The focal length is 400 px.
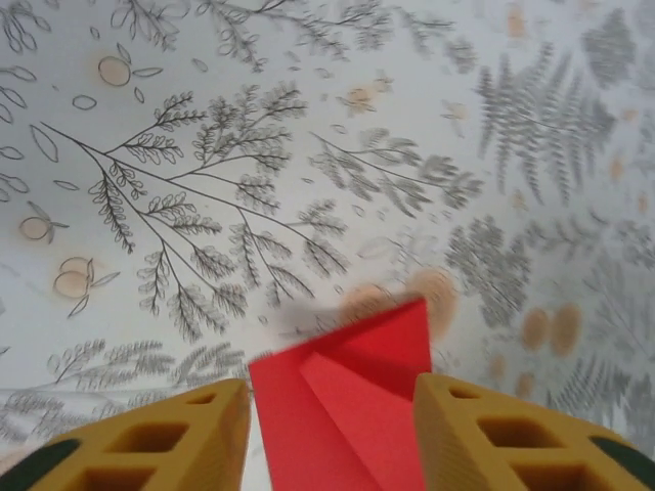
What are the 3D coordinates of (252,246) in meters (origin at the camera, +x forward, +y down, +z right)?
(0.159, 0.000, -0.028)

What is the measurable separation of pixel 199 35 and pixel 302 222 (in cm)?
7.9

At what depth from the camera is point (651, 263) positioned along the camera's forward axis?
0.359 m

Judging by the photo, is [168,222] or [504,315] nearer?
[168,222]

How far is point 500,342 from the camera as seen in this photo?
0.830 ft

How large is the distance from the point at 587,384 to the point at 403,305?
0.224 meters

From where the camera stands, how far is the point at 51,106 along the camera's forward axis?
12.1 cm

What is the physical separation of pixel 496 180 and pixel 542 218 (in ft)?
0.182

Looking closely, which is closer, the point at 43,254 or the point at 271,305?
the point at 43,254

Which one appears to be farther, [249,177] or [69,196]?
[249,177]

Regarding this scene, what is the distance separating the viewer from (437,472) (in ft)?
0.262

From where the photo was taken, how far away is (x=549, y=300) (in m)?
0.277

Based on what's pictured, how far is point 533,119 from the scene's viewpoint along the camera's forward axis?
24.6 centimetres

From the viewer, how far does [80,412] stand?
0.134m

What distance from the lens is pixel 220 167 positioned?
0.149m

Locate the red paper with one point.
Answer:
(348, 409)

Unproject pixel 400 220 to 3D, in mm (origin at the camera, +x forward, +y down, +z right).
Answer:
(198, -12, 38)

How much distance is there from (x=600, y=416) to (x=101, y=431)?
40.1 centimetres
